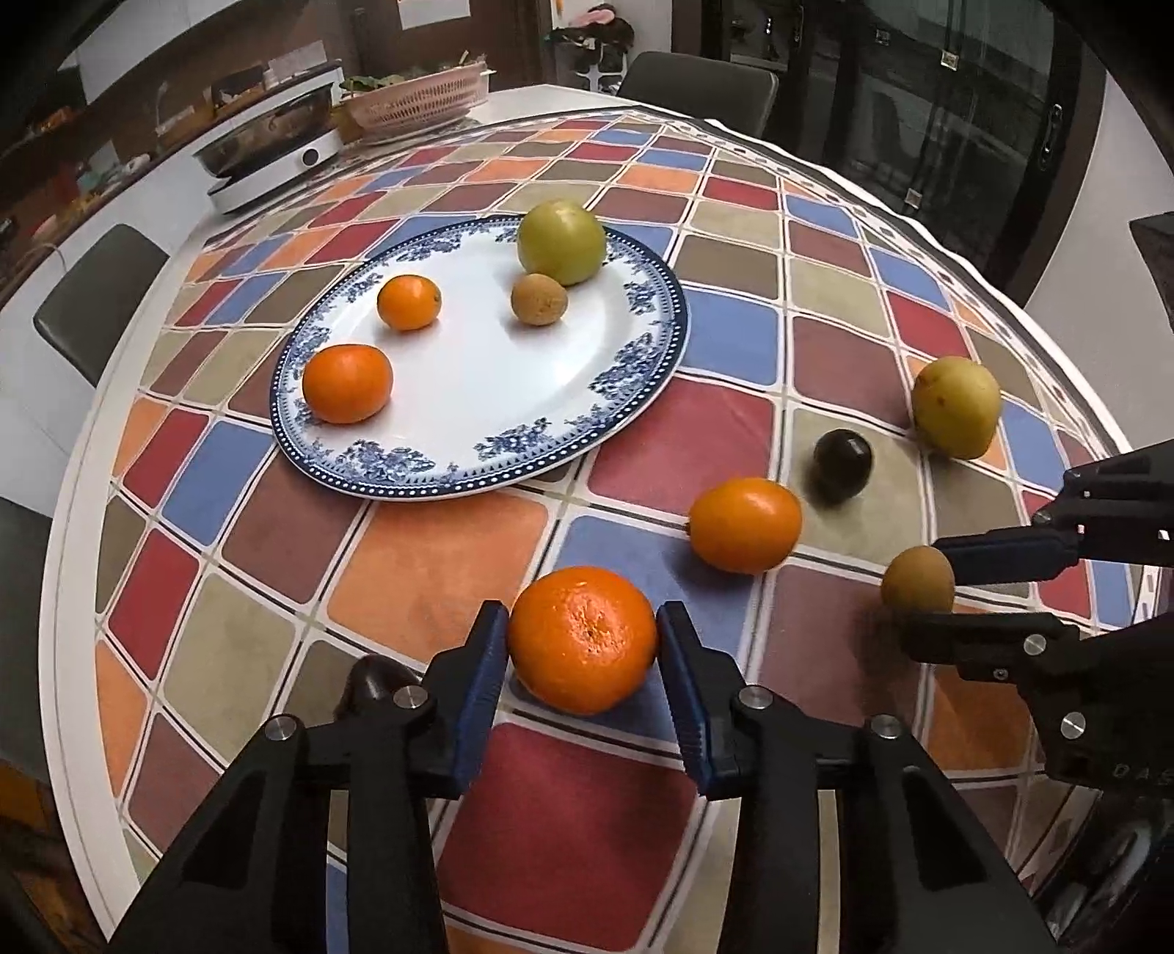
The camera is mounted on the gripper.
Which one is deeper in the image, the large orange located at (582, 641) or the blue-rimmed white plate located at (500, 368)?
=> blue-rimmed white plate
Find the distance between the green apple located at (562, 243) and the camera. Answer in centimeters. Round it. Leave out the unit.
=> 20
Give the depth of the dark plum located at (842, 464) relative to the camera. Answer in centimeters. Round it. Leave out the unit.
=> 15
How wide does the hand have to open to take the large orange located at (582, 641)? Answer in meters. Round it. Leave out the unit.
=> 0.04
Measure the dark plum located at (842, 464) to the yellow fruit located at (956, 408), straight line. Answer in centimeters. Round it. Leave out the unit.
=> 7
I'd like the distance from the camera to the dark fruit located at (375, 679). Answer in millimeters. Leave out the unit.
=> 112
